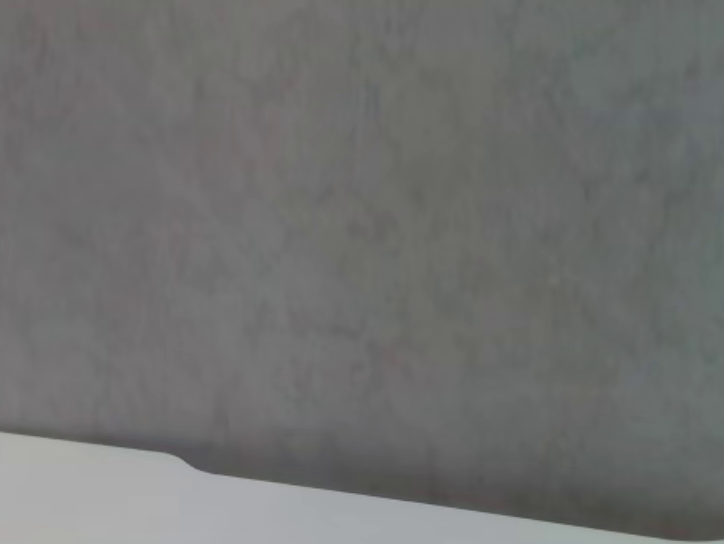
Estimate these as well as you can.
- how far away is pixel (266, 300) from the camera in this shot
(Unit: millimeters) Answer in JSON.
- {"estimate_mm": 655}
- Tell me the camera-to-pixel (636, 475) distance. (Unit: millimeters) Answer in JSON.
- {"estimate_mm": 572}
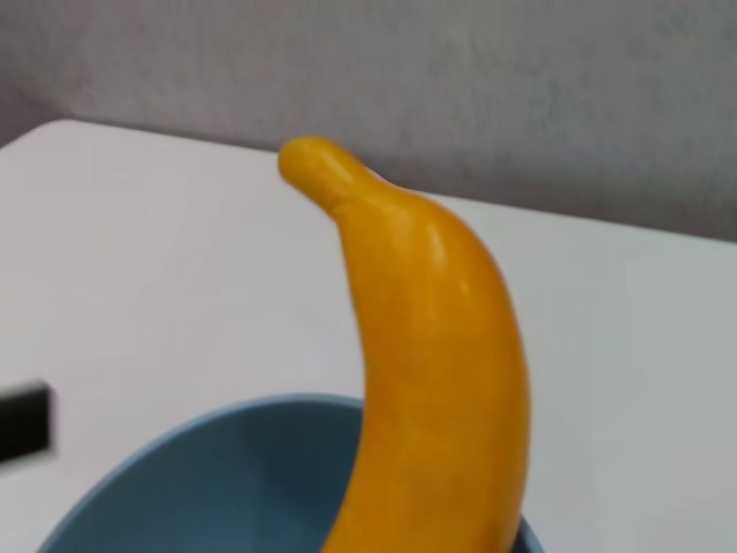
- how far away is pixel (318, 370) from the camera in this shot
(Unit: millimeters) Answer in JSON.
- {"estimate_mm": 426}
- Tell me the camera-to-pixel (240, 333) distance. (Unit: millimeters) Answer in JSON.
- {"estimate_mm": 462}
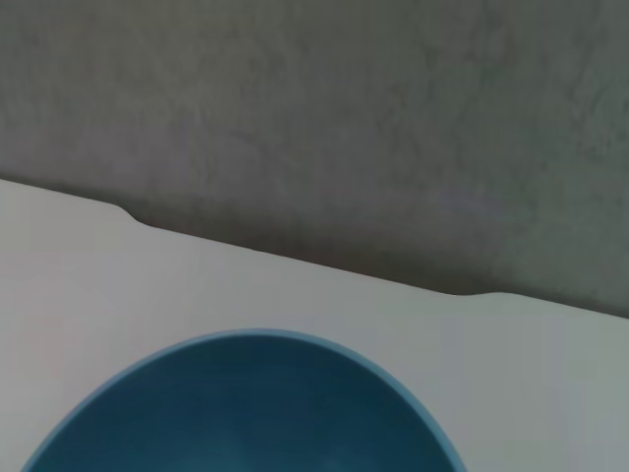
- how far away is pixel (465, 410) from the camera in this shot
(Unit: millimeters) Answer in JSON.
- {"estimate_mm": 419}
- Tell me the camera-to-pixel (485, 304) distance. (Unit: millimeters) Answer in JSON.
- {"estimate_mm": 529}
